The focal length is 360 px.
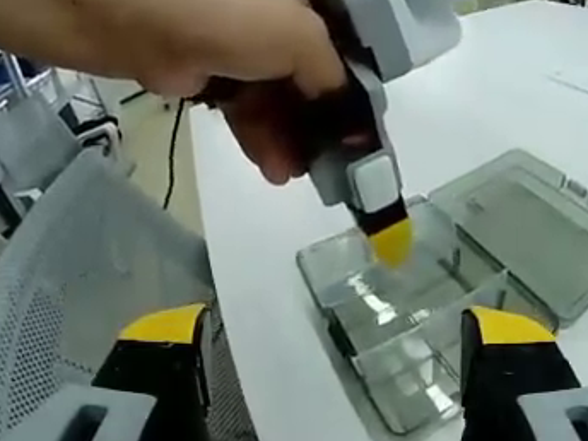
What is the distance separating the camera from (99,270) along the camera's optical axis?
0.918ft

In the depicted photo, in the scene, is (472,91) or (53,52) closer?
(53,52)

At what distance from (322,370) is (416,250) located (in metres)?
0.13

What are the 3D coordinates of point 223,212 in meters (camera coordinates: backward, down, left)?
(-0.434, -0.008, 0.086)

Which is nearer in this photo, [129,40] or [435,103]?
[129,40]

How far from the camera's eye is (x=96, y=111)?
10.788 ft

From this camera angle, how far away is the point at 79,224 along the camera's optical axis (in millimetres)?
279

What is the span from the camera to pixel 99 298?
0.881 feet

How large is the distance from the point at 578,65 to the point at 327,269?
597 millimetres

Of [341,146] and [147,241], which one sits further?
[147,241]

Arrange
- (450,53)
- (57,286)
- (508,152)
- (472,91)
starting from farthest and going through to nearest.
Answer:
(450,53), (472,91), (508,152), (57,286)

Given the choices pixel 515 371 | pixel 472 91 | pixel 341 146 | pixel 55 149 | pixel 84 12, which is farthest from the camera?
pixel 55 149

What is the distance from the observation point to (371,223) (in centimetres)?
19.5

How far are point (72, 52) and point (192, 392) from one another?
0.14 m

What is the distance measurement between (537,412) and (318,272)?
0.24 metres

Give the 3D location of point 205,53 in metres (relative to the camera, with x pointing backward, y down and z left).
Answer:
(-0.134, -0.067, 0.038)

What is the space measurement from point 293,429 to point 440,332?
4.64 inches

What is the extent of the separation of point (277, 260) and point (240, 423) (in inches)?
6.38

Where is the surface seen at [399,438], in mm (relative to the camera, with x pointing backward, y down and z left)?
(-193, 142, -61)

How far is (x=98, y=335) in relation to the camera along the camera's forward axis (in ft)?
0.82

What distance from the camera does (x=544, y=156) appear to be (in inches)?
13.09

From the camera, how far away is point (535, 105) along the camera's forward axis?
1.346ft

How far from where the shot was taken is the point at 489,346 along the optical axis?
8.5 centimetres
